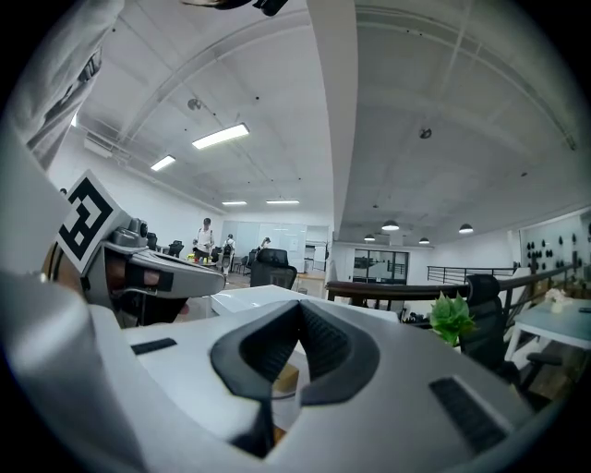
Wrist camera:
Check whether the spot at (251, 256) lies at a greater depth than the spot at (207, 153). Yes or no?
yes
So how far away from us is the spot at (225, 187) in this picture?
The camera is 561cm from the spot at (225, 187).
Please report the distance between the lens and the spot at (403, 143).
222cm or so.
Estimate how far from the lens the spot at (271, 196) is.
Approximately 614cm.
